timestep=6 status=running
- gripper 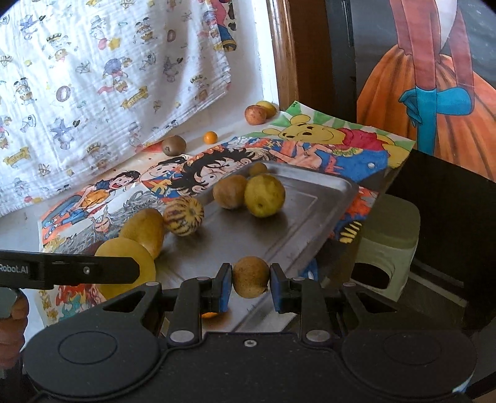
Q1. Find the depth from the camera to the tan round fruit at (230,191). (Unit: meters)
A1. 0.298

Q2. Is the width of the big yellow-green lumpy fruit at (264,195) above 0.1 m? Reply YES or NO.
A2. NO

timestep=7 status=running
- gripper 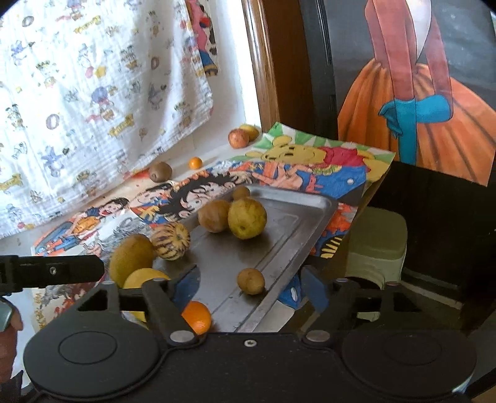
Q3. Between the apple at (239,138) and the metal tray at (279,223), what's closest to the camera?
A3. metal tray

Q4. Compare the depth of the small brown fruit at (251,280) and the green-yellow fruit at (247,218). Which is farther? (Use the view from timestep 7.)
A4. green-yellow fruit

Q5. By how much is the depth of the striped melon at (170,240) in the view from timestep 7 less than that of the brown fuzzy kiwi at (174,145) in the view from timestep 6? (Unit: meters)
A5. 0.230

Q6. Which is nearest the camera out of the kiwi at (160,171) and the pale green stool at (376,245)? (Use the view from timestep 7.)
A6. kiwi

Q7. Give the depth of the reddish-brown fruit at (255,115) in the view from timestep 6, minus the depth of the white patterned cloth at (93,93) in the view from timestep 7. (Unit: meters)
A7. 0.245

